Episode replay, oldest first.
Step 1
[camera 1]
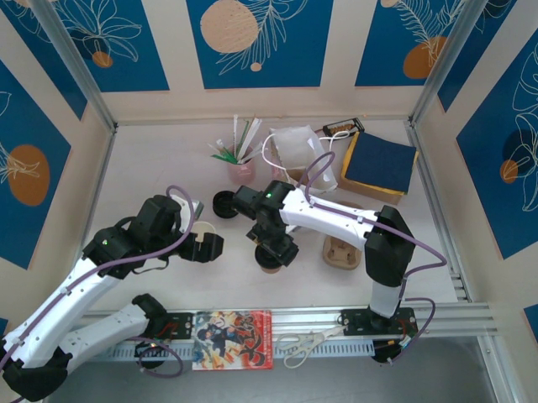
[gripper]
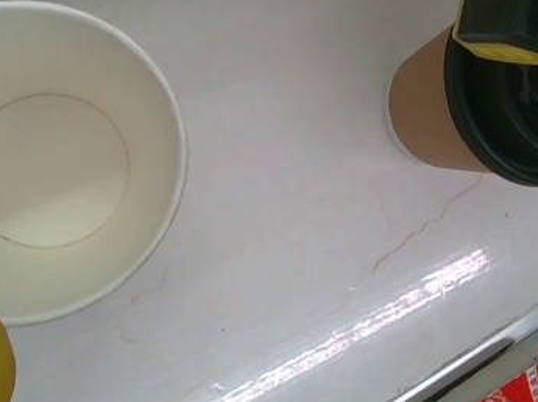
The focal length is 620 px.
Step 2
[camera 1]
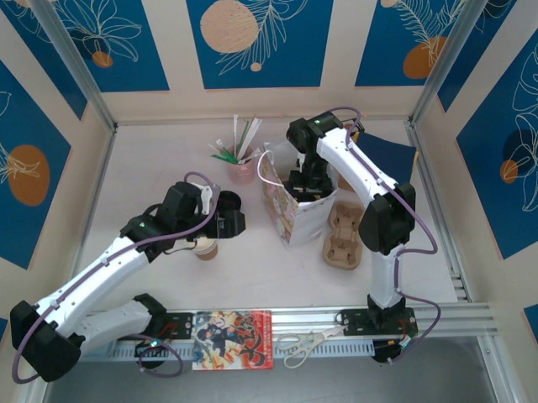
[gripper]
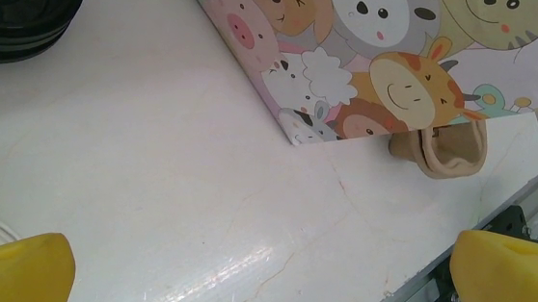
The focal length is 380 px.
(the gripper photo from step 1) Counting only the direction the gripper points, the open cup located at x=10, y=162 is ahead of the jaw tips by 5.5 inches.
